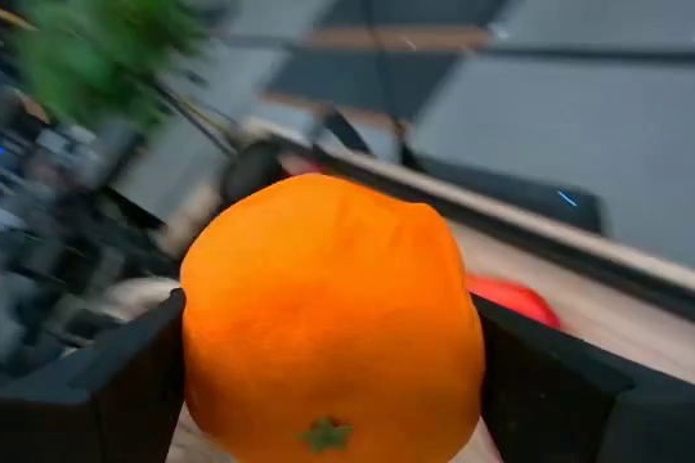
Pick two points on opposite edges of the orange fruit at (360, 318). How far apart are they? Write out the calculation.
Real size: about 5.9 cm
Opposite edges: (184, 318), (478, 318)
Size in pixels = 478 - 184 = 294 px
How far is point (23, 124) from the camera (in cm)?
332.1
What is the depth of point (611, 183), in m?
1.200
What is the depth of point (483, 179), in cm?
55.7
